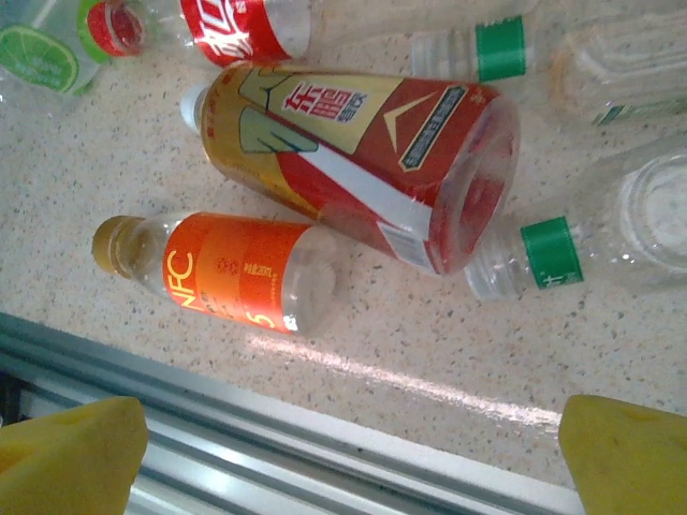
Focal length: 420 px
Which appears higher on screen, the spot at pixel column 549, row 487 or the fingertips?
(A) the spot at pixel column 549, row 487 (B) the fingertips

(B) the fingertips

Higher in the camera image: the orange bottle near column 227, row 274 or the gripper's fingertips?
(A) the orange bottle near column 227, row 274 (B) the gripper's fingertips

(A) the orange bottle near column 227, row 274

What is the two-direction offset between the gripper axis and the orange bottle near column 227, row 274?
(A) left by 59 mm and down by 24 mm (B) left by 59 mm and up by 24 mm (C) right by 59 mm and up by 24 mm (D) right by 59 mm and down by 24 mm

(A) left by 59 mm and down by 24 mm

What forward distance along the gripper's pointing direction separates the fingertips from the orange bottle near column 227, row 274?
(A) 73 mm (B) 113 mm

(B) 113 mm

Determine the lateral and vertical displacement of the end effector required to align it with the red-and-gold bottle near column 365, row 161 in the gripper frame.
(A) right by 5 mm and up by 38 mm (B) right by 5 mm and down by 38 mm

(A) right by 5 mm and up by 38 mm

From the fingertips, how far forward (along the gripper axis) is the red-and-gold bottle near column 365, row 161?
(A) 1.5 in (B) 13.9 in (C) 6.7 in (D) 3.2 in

(D) 3.2 in

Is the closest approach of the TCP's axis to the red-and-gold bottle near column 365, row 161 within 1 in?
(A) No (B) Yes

(A) No

